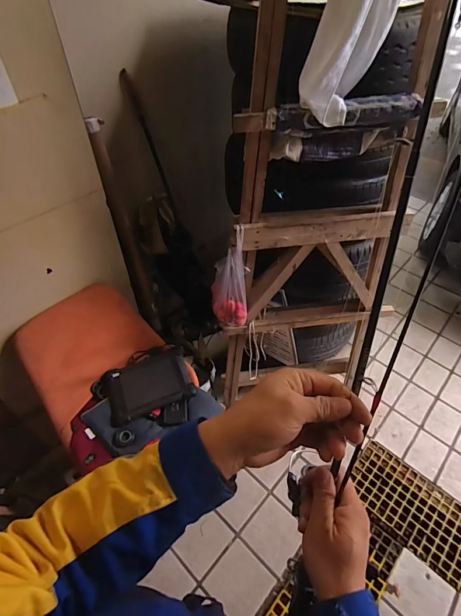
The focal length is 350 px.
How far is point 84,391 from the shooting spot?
4.127 ft

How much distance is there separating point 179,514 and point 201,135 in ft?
4.57

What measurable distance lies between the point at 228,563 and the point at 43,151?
5.069 feet

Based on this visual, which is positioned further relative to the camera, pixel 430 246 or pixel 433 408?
pixel 430 246

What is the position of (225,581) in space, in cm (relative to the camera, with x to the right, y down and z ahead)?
(-1.9, 102.6, 130.0)

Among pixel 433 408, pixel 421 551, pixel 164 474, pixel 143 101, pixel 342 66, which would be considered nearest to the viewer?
pixel 164 474

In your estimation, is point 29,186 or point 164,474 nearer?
point 164,474

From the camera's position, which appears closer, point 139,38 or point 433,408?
point 139,38

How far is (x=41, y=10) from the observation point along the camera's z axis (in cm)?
77.7

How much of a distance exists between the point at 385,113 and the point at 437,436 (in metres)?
1.45

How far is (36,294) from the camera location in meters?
1.15

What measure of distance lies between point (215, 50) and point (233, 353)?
1.14 m

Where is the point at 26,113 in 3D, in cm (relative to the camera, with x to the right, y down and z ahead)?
(-50.3, -48.0, 85.4)

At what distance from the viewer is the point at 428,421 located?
66.64 inches

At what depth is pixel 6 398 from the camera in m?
1.34

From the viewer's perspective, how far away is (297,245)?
44.55 inches

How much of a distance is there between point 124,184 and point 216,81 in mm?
531

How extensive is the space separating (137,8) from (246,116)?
0.56 meters

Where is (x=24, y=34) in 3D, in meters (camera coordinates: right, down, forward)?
(-0.460, -0.612, 0.775)

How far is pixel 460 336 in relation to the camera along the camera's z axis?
2.04 metres

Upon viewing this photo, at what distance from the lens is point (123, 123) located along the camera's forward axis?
1174 millimetres

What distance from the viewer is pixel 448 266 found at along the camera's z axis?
2.28 meters

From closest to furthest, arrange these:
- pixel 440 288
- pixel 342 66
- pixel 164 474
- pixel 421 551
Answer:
pixel 164 474, pixel 342 66, pixel 421 551, pixel 440 288
